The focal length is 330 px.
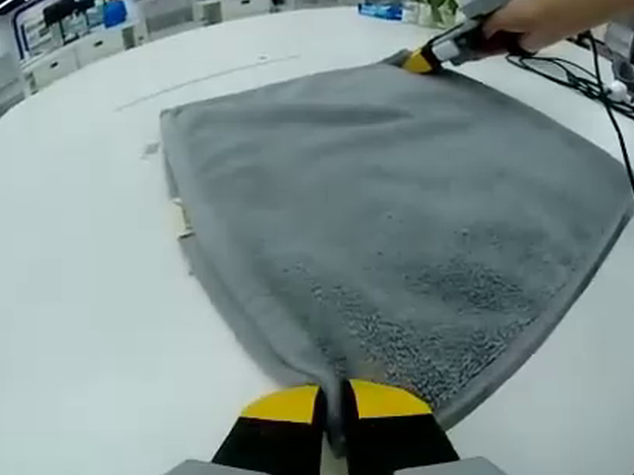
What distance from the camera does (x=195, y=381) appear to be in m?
0.127

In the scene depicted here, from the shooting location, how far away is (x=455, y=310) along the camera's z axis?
0.134 meters

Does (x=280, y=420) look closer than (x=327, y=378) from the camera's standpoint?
Yes

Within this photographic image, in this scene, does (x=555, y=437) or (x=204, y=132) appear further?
(x=204, y=132)

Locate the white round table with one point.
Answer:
[50,307]

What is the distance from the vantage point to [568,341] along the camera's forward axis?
12.5cm

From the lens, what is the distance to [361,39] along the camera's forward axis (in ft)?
1.767

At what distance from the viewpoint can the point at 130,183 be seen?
23.4 cm

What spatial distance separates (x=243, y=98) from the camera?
312 mm

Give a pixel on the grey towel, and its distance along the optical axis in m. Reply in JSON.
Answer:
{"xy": [405, 231], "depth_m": 0.175}

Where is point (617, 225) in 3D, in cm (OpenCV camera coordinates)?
(23.0, -0.9, 17.3)

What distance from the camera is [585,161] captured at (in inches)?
8.74

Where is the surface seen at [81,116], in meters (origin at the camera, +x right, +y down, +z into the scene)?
(-0.365, -0.179, 0.379)

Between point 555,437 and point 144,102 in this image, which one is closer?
point 555,437

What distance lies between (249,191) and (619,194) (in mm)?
304

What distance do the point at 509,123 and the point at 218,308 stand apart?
296mm

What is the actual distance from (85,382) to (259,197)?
14.7 centimetres

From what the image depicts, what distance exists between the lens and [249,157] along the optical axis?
0.234 meters

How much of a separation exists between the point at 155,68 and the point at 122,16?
294.4 centimetres
